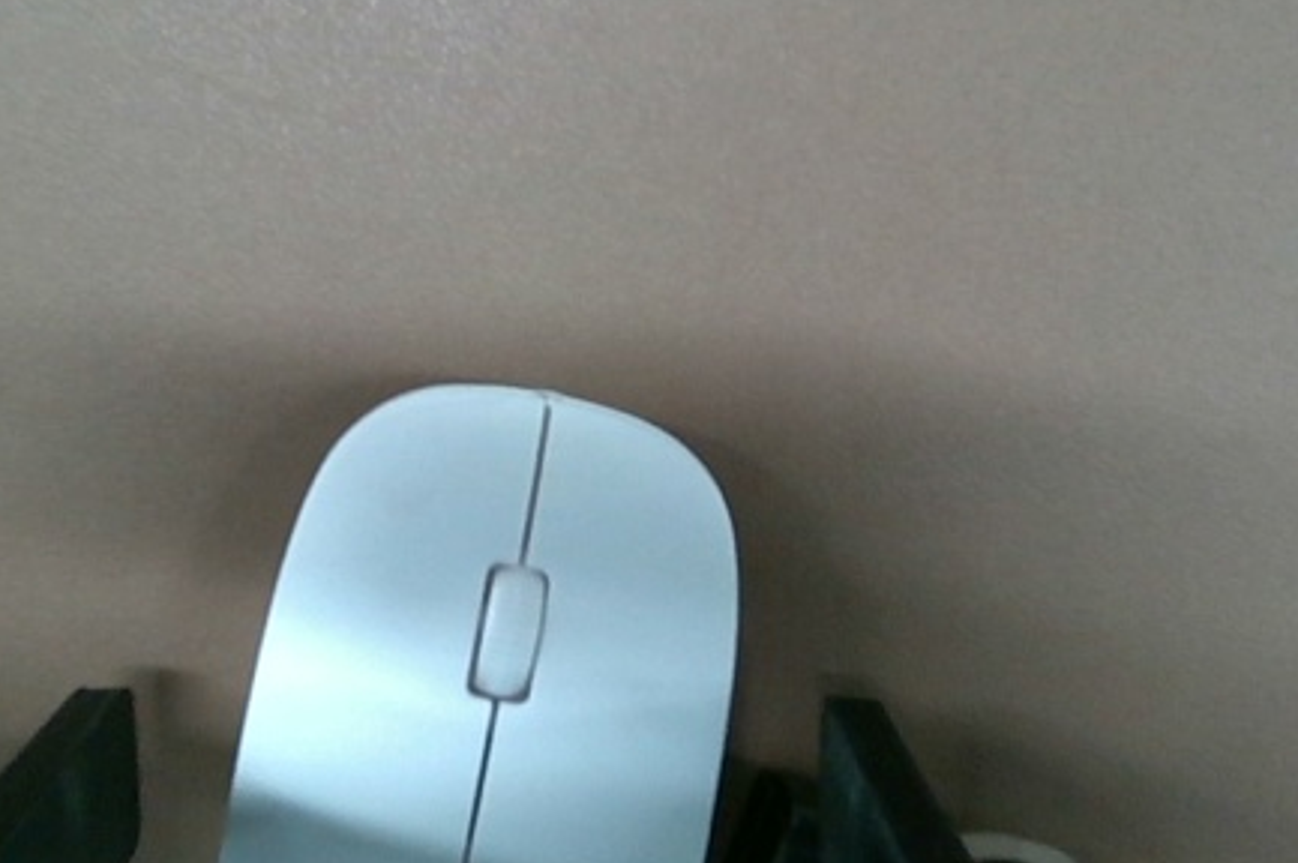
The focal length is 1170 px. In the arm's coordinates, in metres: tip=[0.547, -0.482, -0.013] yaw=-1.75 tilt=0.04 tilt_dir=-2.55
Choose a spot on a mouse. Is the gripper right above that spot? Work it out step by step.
Mouse: at (484, 705)
Spot straight below the gripper: (479, 721)
Offset right in the picture ≈ 0.002 m
Offset up in the picture ≈ 0.014 m
Picture right, in the arm's axes = (cos(yaw), sin(yaw)) = (cos(-1.75), sin(-1.75)) = (-0.178, -0.984)
Picture up, in the arm's axes = (-sin(yaw), cos(yaw)) = (0.984, -0.178)
Move = offset right × picture right + offset up × picture up = 0.002 × (-0.178, -0.984) + 0.014 × (0.984, -0.178) = (0.013, -0.004) m
New position = tip + move = (0.547, -0.482) + (0.013, -0.004) = (0.560, -0.486) m
Length of the move = √(0.013² + (-0.004)²) = 0.014 m
Lined up (within 0.02 m)? 0.014 < 0.02, so yes
